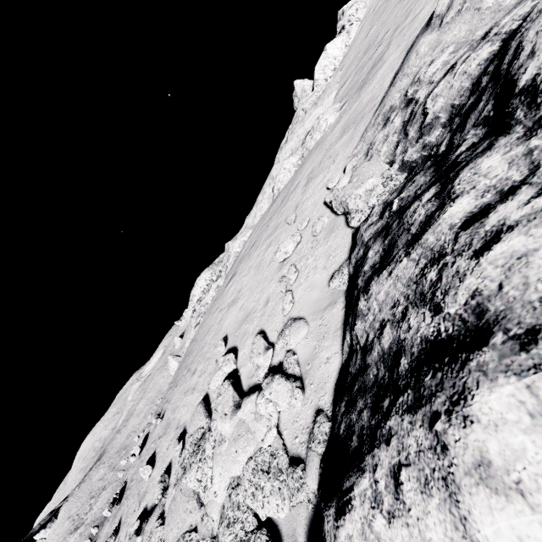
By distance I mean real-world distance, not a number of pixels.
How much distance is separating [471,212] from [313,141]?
40.7 feet

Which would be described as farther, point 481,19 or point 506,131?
point 481,19

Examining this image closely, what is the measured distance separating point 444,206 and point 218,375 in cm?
724

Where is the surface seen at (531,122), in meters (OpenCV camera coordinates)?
(2.76, -1.58, 2.88)

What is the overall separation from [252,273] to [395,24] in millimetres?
13587

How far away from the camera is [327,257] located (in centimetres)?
725

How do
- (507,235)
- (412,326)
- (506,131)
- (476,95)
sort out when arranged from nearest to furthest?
(507,235) < (412,326) < (506,131) < (476,95)

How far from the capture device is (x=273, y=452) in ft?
16.7

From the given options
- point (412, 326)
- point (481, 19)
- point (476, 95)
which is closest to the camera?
point (412, 326)

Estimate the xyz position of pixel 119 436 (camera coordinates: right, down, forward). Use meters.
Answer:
(-38.94, 42.65, 69.81)

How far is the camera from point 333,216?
8.07 meters

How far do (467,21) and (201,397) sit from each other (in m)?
12.4

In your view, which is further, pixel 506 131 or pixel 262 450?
pixel 262 450

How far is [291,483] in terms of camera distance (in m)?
4.45

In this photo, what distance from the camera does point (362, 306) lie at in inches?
167

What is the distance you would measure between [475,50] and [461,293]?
512 cm

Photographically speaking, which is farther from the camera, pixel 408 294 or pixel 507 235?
pixel 408 294

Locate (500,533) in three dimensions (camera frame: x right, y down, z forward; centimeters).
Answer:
(136, 155, 161)

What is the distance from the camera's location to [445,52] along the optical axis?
6289 millimetres

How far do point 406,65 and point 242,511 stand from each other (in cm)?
1151

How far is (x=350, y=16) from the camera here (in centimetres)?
2233

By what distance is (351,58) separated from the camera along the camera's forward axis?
17703mm

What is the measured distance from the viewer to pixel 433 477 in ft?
6.91
